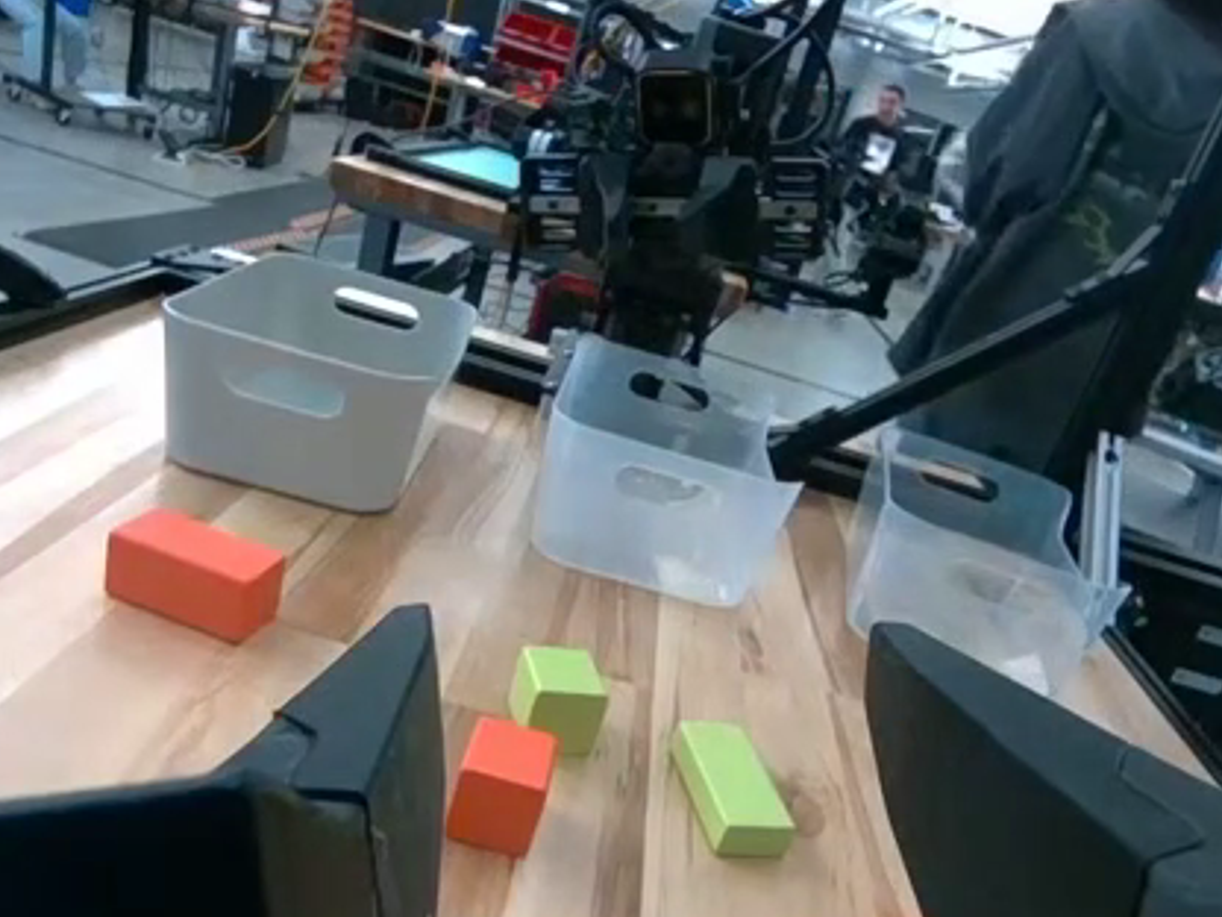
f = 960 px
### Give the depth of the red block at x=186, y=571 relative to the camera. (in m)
about 0.37 meters

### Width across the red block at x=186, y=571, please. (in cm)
about 4 centimeters

